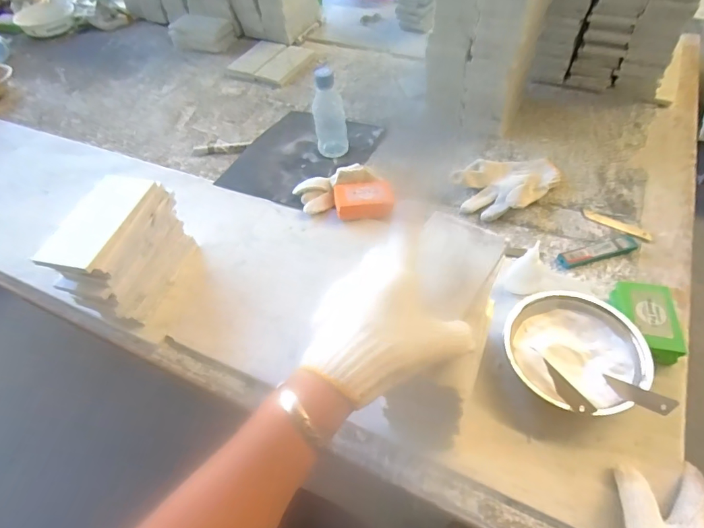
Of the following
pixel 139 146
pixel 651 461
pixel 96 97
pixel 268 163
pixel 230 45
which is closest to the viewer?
pixel 651 461

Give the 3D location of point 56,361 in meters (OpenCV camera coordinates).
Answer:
(-0.946, 0.315, 1.386)

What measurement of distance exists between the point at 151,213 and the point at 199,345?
18.6 cm

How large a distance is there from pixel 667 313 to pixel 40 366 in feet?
5.40

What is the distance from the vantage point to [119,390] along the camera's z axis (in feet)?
4.33

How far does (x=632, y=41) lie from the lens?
78.9 centimetres

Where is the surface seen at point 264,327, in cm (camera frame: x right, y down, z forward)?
(-12.1, 8.8, 59.4)

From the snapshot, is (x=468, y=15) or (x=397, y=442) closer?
(x=397, y=442)

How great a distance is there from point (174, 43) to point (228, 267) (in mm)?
814

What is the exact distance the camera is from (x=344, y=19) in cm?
115.3

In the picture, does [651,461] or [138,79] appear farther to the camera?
[138,79]

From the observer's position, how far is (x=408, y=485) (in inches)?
18.34

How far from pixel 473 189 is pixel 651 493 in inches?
18.43

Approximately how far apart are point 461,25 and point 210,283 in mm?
573

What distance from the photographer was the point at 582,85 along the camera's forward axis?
0.88 m

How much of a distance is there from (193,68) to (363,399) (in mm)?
1050

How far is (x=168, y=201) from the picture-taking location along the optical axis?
1.966ft

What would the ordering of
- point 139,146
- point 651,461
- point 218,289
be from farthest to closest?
1. point 139,146
2. point 218,289
3. point 651,461

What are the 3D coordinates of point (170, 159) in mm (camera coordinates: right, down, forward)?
(-356, -205, 847)

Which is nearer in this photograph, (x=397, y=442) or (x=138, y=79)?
(x=397, y=442)

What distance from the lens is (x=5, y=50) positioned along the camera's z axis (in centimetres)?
113.0

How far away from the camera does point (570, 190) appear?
710mm

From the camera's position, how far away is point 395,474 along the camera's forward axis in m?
0.47
